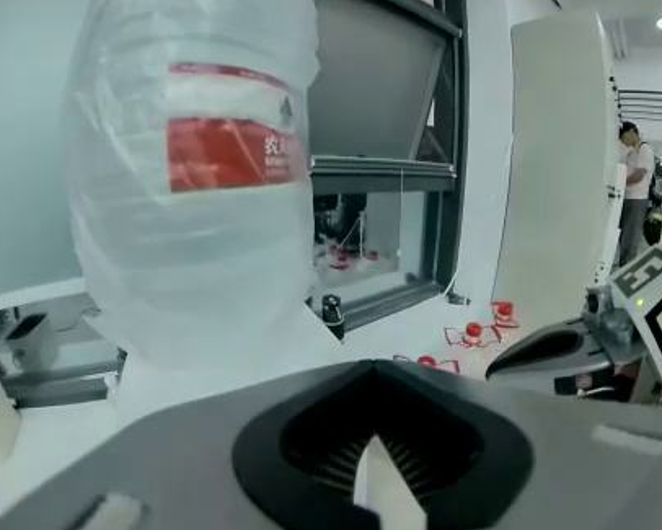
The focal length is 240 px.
Please tell me whether the spot at (242, 123) or the spot at (233, 219) is farther from the camera.
=> spot at (233, 219)
How far away from the viewer does the spot at (167, 317) sit? Measure in millimeters.
=> 236
Please report the distance between the lens and the spot at (529, 83). Measure in millimeters.
=> 709
